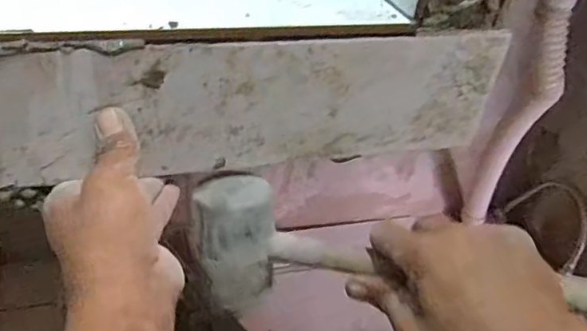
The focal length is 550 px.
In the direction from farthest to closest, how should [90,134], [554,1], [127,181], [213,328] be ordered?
[554,1], [213,328], [90,134], [127,181]

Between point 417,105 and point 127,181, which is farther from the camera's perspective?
point 417,105

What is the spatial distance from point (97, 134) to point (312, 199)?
34.26 inches

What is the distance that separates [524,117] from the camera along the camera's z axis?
97.8 cm

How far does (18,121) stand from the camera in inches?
12.31

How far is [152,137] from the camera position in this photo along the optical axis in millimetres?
349

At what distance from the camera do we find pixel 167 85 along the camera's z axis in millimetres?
330

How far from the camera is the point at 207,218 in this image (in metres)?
0.369

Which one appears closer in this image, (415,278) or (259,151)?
(415,278)

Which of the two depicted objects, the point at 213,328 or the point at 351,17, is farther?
the point at 213,328

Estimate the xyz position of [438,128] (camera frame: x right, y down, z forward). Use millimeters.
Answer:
(109, -29, 426)

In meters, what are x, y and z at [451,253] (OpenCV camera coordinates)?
(0.090, 0.050, 0.329)

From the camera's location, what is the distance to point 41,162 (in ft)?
1.096

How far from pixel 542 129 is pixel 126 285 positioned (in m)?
1.165

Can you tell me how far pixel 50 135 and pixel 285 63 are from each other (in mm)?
152

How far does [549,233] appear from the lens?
1184mm

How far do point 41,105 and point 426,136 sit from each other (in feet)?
0.900

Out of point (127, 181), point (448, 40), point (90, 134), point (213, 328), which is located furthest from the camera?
point (213, 328)

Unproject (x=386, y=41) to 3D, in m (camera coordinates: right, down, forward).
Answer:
(0.060, -0.081, 0.361)

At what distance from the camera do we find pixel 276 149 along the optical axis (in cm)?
38.8

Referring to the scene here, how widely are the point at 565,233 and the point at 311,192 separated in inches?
19.83

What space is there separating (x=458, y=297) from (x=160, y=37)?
0.732 ft

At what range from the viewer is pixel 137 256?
27.5 centimetres
